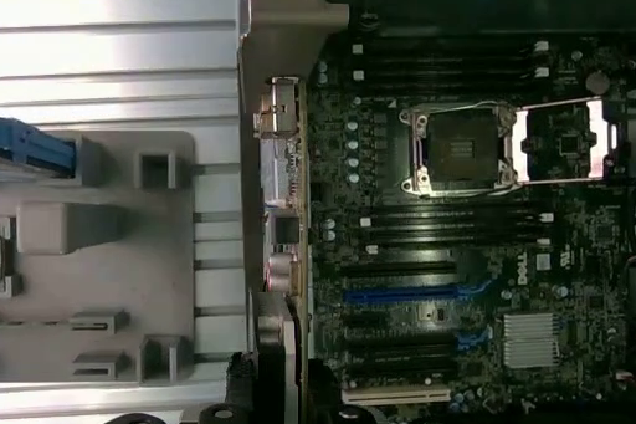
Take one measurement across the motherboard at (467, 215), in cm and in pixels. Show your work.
Real size ≈ 30.2 cm
Opposite edges: (467, 40), (467, 410)
Apparent size = 410 - 40 = 370 px
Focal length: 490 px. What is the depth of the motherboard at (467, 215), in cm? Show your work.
Distance = focal length · real size / apparent size = 490 · 30.2 / 370 = 40.0 cm
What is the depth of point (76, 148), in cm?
36.5
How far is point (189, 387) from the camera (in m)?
0.42
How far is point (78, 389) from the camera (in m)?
0.41
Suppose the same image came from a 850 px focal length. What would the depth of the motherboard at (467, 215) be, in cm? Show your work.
Distance = focal length · real size / apparent size = 850 · 30.2 / 370 = 69.4 cm
